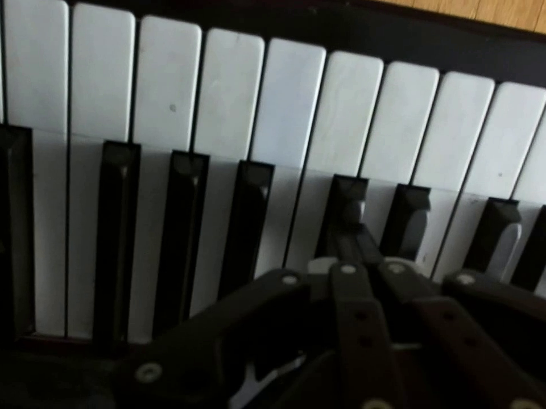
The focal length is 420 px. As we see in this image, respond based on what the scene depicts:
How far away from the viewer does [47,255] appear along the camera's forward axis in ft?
0.59

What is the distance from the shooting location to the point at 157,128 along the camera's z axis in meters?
0.17

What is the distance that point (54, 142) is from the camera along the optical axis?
0.16m

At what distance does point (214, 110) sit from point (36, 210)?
3.37 inches

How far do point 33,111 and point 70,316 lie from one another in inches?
3.64

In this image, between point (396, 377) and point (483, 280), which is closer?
point (396, 377)

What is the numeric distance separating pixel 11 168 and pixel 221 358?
0.386ft

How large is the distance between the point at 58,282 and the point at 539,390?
0.18 meters

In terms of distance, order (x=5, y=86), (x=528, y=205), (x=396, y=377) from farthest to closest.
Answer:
(x=528, y=205)
(x=5, y=86)
(x=396, y=377)

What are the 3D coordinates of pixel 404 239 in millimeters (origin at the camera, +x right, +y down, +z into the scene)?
(55, 15, 177)

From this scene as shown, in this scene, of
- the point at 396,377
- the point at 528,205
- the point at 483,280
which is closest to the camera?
the point at 396,377

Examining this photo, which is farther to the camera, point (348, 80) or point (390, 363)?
point (348, 80)

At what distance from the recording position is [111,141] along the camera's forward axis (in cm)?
16.5

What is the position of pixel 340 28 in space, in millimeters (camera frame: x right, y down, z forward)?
(26, -67, 159)

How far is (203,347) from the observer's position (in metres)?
0.09

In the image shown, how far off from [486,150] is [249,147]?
100 mm

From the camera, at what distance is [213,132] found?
0.547 ft

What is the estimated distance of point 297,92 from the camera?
0.16 meters

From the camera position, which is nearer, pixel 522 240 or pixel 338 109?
pixel 338 109

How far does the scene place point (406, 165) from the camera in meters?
0.18

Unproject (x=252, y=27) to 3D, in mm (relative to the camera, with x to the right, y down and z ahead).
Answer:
(-8, -66, 157)

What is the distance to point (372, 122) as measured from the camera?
170mm

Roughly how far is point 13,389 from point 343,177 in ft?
0.54
